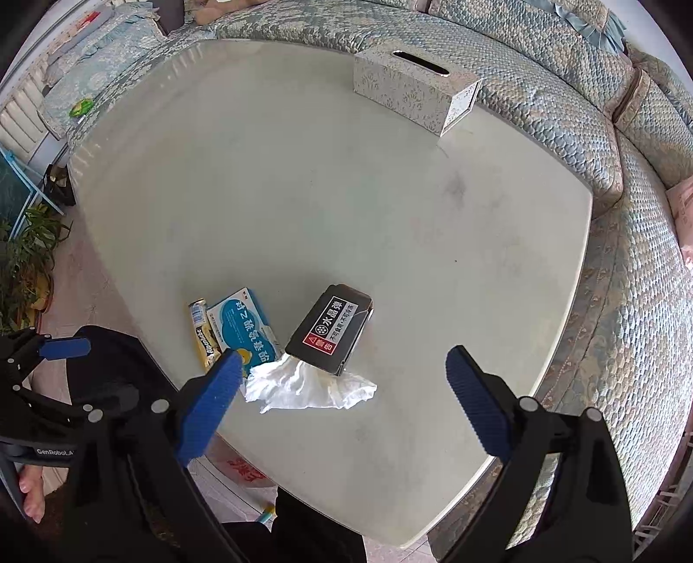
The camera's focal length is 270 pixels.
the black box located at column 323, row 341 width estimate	51 mm
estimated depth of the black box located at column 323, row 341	229 mm
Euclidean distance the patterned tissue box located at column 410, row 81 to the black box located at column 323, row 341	376 mm
